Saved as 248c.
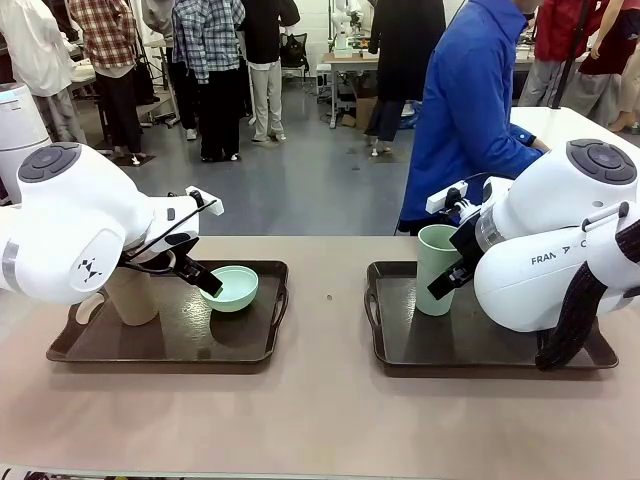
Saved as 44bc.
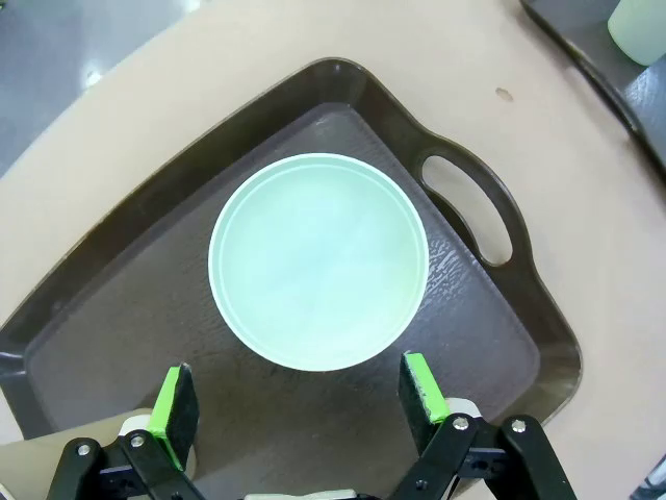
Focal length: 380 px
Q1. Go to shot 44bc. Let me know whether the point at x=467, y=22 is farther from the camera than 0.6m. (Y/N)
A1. N

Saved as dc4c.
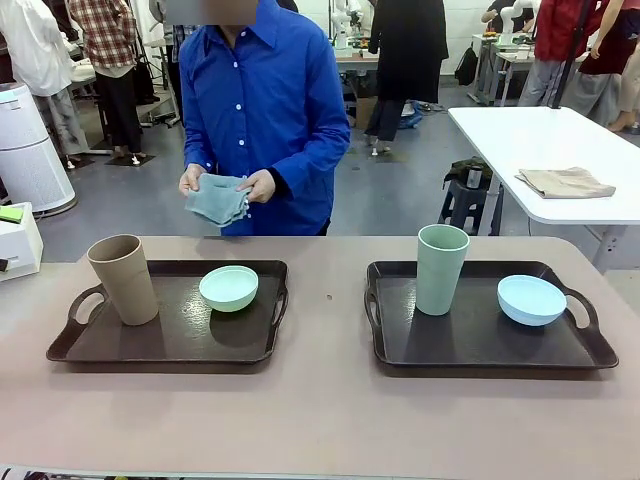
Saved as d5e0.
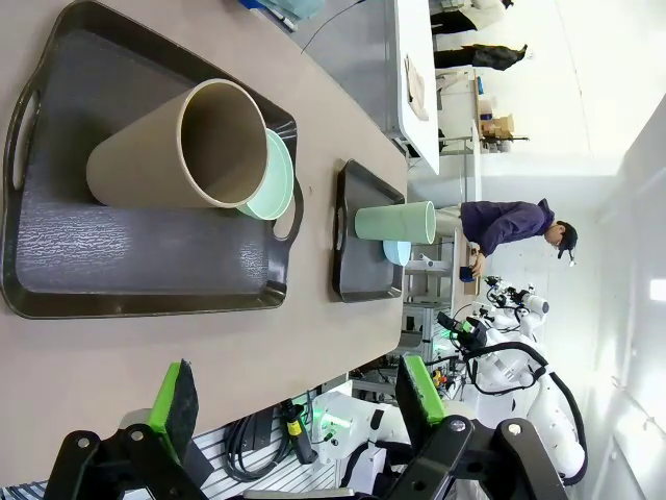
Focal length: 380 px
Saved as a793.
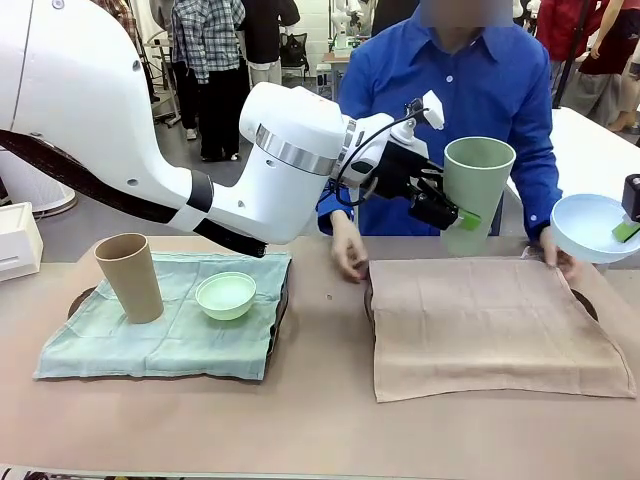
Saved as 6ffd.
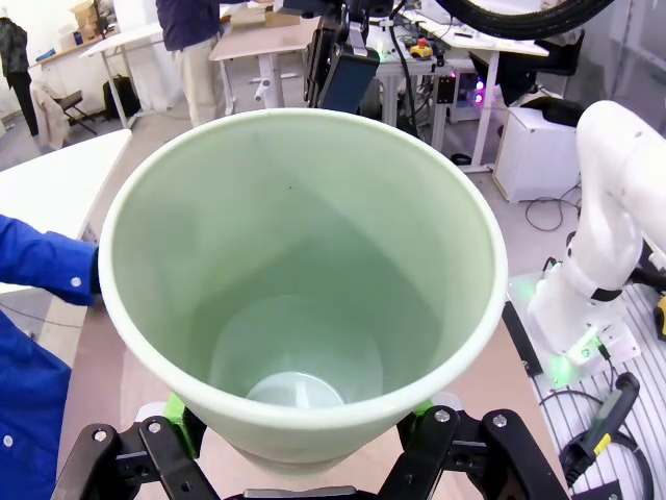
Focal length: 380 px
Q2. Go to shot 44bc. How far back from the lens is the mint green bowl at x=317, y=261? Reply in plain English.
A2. The depth is 0.199m.

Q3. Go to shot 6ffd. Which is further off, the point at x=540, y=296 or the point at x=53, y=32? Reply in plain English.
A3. That would be the point at x=53, y=32.

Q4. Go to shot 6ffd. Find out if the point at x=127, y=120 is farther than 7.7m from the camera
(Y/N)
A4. N

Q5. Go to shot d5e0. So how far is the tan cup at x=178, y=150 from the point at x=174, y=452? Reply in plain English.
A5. That's roughly 0.166m.

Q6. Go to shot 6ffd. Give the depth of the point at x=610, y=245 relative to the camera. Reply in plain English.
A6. Its depth is about 0.411m.

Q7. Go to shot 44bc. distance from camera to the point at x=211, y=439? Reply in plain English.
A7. Depth: 0.233m.

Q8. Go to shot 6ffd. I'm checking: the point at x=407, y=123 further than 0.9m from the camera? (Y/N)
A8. Y

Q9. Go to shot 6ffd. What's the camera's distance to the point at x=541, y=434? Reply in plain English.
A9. I'd say 0.348m.

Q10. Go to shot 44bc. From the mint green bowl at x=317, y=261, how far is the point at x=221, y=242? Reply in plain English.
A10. ~0.052m

